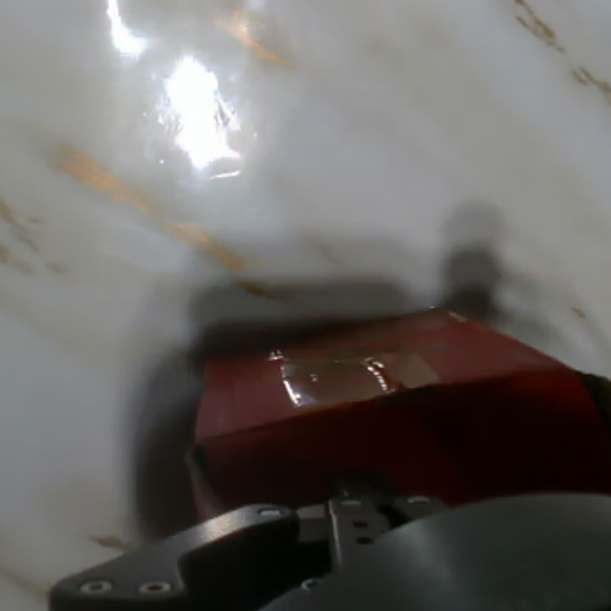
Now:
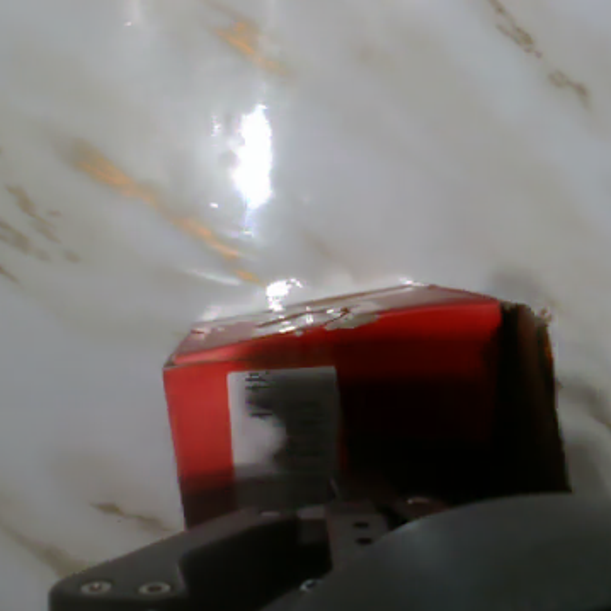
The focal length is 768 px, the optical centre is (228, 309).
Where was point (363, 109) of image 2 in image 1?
[374, 107]
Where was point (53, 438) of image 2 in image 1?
[38, 464]
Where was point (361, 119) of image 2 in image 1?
[372, 118]
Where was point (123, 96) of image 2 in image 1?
[110, 90]
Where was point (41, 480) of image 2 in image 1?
[26, 510]
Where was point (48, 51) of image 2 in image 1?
[24, 40]
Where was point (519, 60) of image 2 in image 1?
[542, 54]
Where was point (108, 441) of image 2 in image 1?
[98, 467]
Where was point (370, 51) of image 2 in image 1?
[382, 43]
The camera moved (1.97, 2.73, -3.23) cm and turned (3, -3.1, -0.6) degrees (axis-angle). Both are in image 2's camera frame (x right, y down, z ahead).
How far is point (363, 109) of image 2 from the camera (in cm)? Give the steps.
In image 1: (374, 107)
Lens distortion: small
Without the rotation = (374, 107) rotated by (-3, 3.1, 0.6) degrees = (417, 149)
Disparity in x = 417 - 363 = 54 px
Pixels from centre = 417 - 228 = 189 px
Depth = (focal length * move right - pixels from centre * move ahead) / disparity = (768 * 1.97 - 189 * (-3.23)) / 54 = (1512.96 - (-610.47)) / 54 = 2123.43 / 54 = 39.3 cm
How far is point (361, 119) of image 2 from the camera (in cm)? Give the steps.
In image 1: (372, 118)
Lens distortion: small
Without the rotation = (372, 118) rotated by (-3, 3.1, 0.6) degrees = (415, 160)
Disparity in x = 415 - 361 = 54 px
Pixels from centre = 415 - 228 = 187 px
Depth = (focal length * move right - pixels from centre * move ahead) / disparity = (768 * 1.97 - 187 * (-3.23)) / 54 = (1512.96 - (-604.01)) / 54 = 2116.97 / 54 = 39.2 cm
